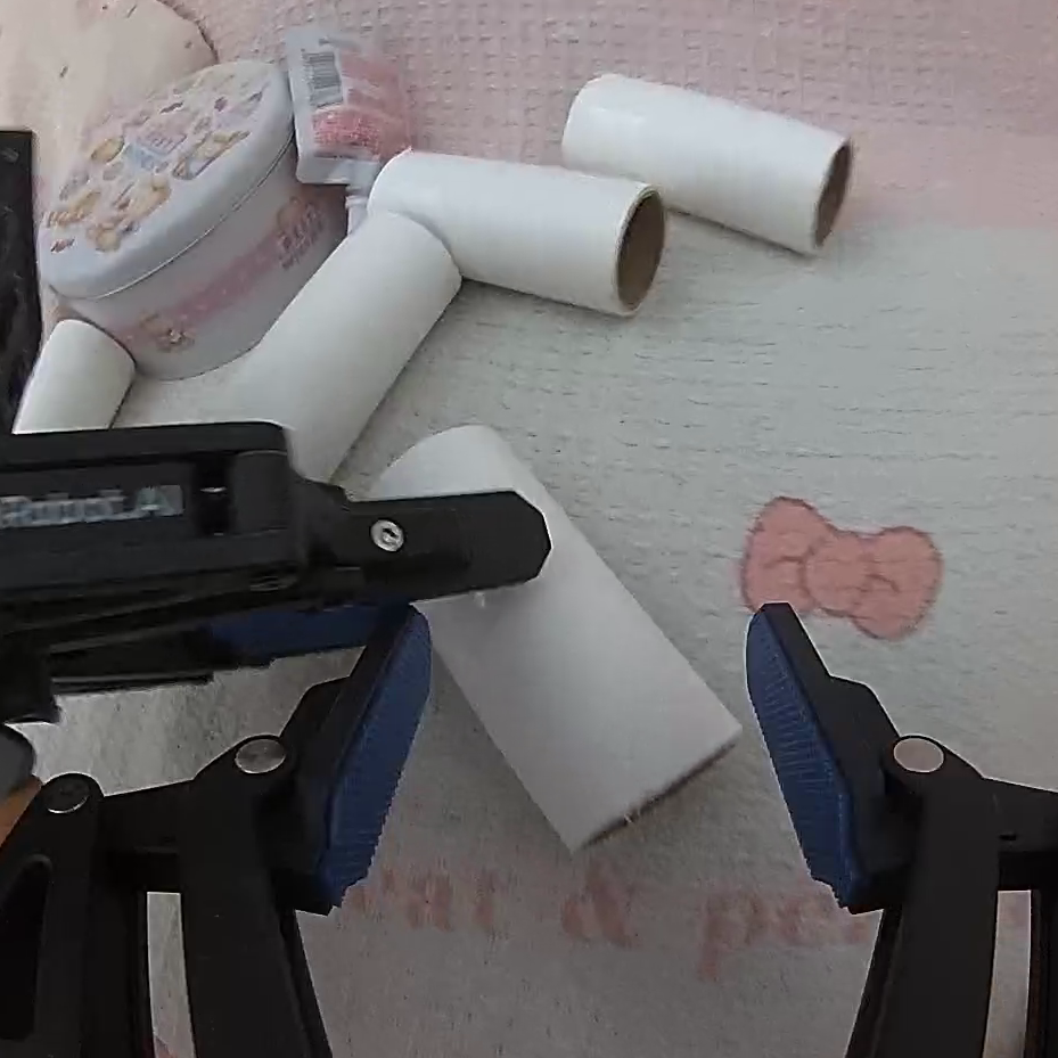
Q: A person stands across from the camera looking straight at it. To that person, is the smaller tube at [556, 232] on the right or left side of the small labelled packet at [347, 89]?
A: left
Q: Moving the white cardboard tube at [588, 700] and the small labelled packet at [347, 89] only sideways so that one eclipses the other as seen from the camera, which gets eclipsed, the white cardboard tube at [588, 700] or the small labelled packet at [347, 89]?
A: the small labelled packet
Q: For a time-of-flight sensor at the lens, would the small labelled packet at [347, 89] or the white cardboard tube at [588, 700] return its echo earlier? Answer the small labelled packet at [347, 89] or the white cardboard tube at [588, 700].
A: the white cardboard tube
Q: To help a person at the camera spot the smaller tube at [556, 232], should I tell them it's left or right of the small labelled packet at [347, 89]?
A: right
